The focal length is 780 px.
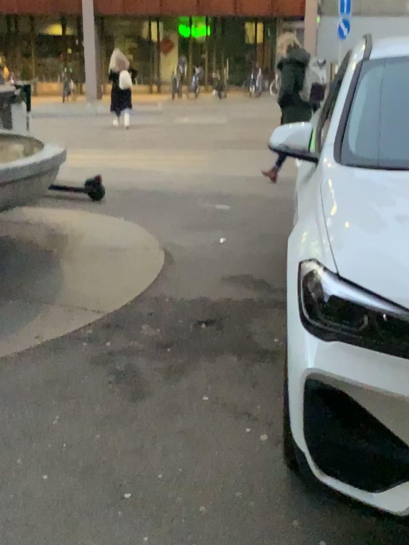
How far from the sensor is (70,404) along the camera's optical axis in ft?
11.0

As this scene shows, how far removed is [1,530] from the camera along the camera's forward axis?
2.48 m

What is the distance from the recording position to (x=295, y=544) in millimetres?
2403

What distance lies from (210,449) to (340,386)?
94cm

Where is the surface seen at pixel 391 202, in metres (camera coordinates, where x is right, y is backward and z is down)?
(0.62, -2.61, -0.23)

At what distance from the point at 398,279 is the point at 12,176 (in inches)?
126

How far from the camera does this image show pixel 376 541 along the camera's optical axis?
2.41 meters

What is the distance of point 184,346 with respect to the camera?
399 cm

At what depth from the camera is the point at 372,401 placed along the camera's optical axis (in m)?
2.13

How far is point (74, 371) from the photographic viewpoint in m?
3.69

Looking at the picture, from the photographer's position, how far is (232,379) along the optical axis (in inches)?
142

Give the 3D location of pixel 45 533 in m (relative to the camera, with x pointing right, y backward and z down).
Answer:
(-0.49, -2.47, 0.81)

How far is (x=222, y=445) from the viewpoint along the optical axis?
3016 mm

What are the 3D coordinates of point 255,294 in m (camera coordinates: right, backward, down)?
(0.31, -4.77, 0.13)
